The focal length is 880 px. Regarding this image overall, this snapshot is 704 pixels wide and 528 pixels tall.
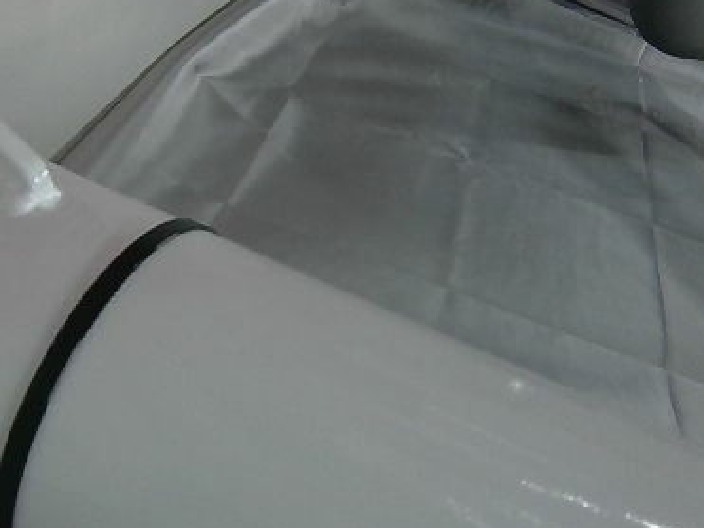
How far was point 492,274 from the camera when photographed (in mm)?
716

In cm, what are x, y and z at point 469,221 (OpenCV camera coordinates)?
(10.1, -3.7, 76.3)

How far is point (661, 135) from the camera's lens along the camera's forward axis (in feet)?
3.366

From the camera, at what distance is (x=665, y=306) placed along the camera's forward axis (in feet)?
2.471

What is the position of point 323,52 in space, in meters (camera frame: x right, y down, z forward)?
(-0.030, -0.223, 0.909)

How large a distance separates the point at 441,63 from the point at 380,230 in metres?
0.352

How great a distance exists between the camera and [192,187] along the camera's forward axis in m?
0.672

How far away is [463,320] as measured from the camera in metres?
0.661

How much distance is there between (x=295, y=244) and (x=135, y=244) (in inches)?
15.91

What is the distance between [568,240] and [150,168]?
372mm

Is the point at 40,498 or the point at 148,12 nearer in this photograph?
the point at 40,498

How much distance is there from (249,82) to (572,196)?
328mm

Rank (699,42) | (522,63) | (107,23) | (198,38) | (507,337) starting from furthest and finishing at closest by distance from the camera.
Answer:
1. (522,63)
2. (699,42)
3. (198,38)
4. (507,337)
5. (107,23)

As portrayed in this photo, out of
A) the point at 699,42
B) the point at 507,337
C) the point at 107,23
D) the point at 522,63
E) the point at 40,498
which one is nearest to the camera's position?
the point at 40,498

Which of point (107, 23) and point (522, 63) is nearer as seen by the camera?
point (107, 23)

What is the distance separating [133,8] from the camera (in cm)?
63.4

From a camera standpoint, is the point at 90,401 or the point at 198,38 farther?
the point at 198,38

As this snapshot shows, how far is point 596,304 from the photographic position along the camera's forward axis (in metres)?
0.726

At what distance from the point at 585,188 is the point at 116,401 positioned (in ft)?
2.331

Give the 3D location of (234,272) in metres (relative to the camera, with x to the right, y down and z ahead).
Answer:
(-0.036, 0.003, 0.267)

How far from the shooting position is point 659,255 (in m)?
0.816

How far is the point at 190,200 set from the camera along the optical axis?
0.661 meters

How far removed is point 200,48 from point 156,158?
0.142 metres
